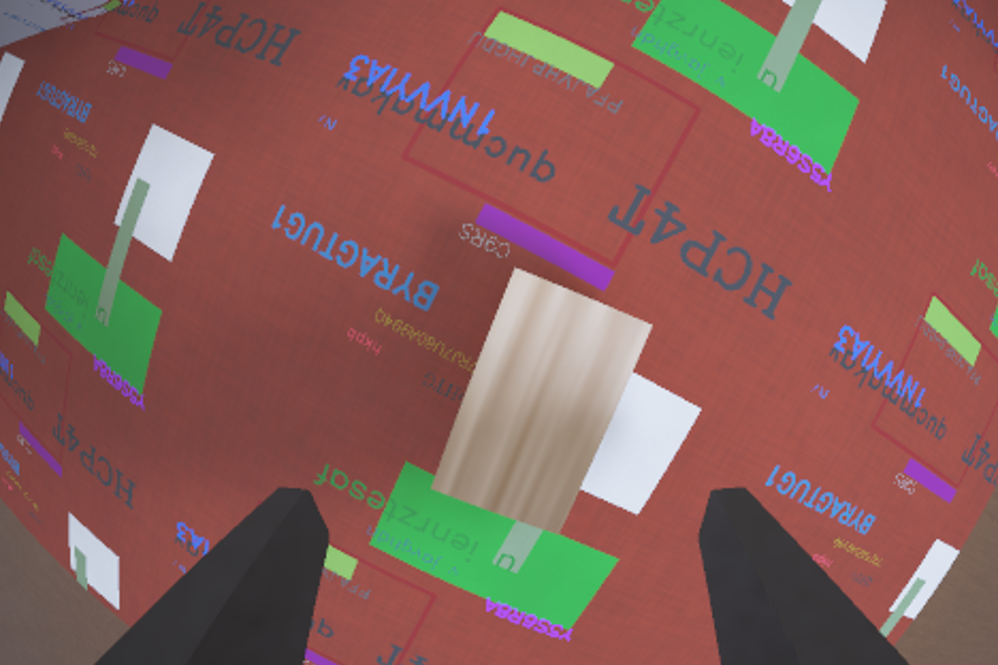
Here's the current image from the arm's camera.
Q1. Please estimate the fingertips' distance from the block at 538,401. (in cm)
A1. It's 2.6 cm.

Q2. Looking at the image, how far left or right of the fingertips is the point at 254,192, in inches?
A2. Looks like 2.8 in to the left.

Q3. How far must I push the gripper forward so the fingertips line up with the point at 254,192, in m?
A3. Around 0.055 m forward.

